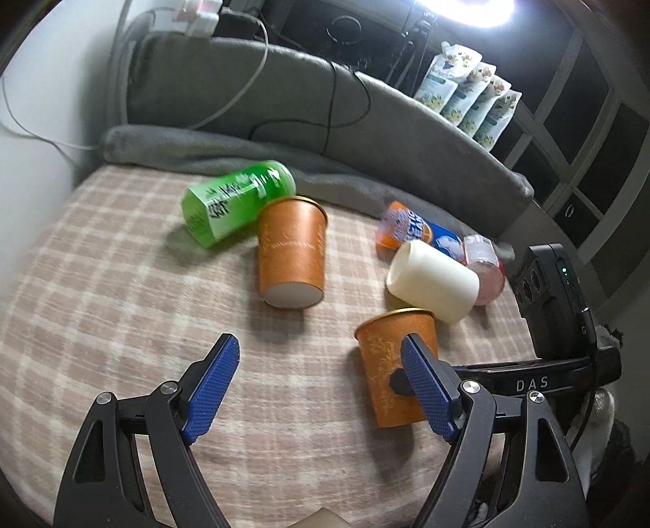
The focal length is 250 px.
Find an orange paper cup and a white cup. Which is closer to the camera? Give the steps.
Orange paper cup: at (292, 224), depth ≈ 21.0 cm
White cup: at (425, 277), depth ≈ 24.6 cm
Comparison: 21.0 < 24.6
Closer to the camera: orange paper cup
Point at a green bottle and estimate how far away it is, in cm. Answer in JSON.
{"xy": [219, 206], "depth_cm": 20.3}
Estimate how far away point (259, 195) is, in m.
0.236
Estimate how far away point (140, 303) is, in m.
0.167
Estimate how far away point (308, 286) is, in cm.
19.1
